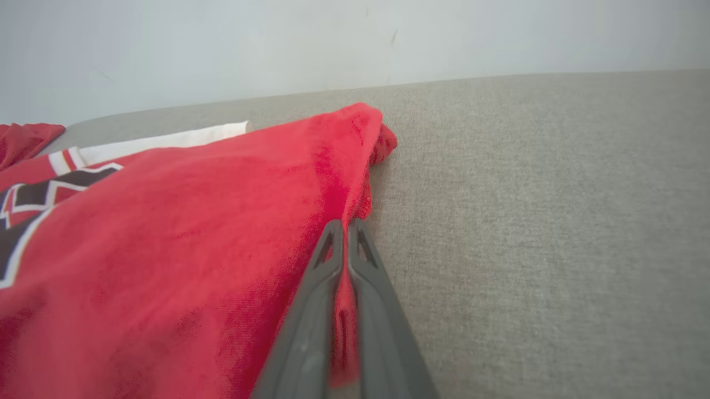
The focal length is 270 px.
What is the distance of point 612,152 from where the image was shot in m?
0.146

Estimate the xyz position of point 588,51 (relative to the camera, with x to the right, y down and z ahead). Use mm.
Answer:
(291, -214, 328)

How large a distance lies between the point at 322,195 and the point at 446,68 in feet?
1.157

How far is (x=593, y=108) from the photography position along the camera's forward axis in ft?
0.586

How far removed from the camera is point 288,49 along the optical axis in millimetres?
410

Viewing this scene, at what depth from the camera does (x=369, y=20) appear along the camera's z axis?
14.16 inches

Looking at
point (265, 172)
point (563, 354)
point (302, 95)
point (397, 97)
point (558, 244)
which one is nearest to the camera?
point (563, 354)

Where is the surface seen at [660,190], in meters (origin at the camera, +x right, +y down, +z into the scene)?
(0.147, -0.015, 0.125)

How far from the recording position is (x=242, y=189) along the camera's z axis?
13.6cm

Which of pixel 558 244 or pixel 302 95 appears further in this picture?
pixel 302 95

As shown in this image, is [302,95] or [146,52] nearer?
[302,95]

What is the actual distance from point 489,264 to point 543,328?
31 millimetres

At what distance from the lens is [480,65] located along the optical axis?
1.210 feet

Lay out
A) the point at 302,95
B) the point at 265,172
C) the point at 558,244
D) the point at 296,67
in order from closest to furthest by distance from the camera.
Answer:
1. the point at 558,244
2. the point at 265,172
3. the point at 302,95
4. the point at 296,67

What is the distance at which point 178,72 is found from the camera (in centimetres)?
47.6

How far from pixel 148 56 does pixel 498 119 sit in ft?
1.940

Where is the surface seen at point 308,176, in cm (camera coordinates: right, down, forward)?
(-2.6, -2.3, 14.1)

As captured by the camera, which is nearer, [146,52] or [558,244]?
[558,244]

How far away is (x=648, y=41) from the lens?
30.3 cm

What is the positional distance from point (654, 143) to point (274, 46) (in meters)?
0.456

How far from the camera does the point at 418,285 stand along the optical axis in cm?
11.8

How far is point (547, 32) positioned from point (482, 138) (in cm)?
28.3

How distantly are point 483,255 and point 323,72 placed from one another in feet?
1.340
